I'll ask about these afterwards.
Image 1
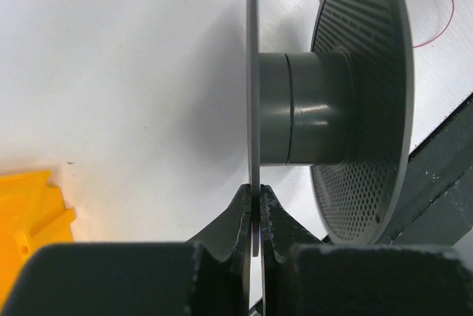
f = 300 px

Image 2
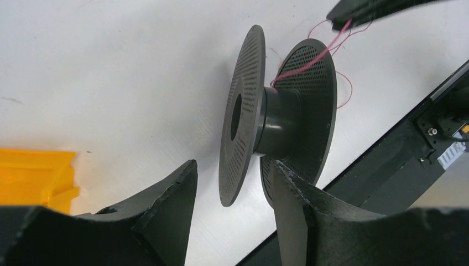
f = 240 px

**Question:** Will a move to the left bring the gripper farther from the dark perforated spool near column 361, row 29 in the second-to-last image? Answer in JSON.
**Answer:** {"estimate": true}

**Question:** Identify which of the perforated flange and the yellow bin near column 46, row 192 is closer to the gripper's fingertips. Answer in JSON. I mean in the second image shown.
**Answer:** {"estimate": "perforated flange"}

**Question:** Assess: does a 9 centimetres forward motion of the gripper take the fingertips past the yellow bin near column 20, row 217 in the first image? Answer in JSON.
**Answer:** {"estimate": true}

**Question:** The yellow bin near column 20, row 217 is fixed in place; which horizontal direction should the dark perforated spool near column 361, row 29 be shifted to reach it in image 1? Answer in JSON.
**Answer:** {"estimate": "left"}

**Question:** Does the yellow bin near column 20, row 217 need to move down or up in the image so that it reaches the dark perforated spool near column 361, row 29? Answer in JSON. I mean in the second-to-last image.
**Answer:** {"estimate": "up"}

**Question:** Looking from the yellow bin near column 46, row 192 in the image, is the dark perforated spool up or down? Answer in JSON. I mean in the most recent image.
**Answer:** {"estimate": "up"}

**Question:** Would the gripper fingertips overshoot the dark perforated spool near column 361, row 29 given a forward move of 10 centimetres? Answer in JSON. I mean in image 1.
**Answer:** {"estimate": true}

